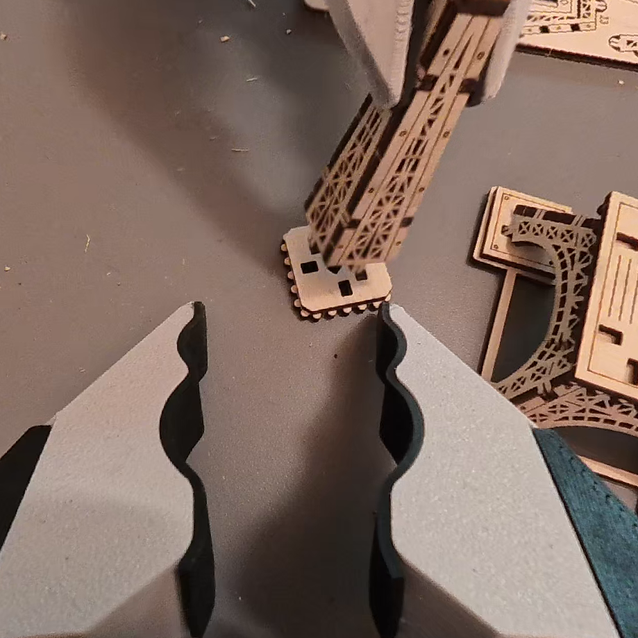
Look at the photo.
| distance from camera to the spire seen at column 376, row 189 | 4.7 inches |
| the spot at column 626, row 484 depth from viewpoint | 5.8 inches |
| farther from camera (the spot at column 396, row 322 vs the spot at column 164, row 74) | the spot at column 164, row 74 |
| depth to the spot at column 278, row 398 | 5.9 inches |
